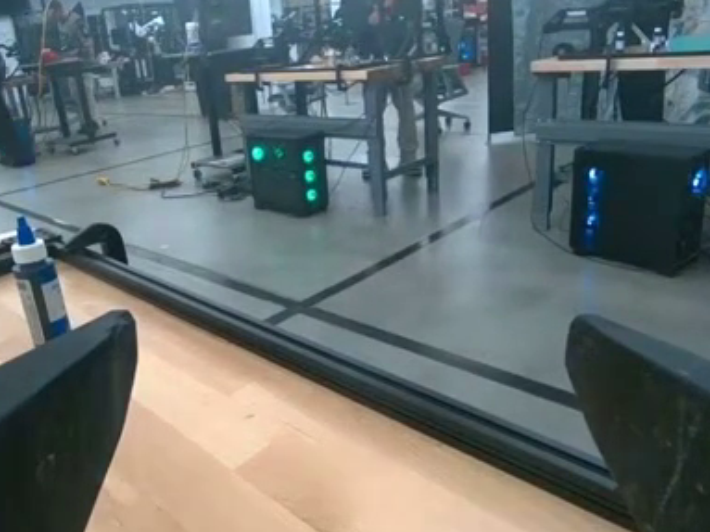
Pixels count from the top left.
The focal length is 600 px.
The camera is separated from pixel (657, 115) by 292.9 cm.
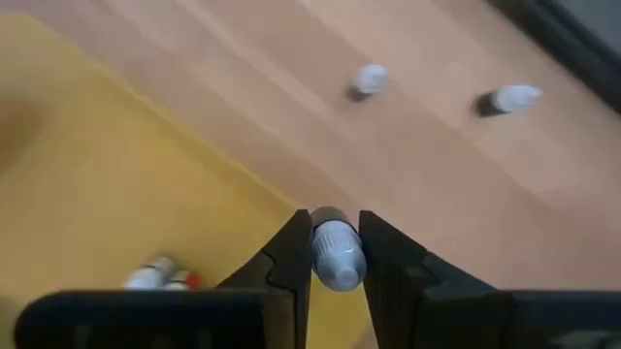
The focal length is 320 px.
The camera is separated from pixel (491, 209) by 25.1 cm.
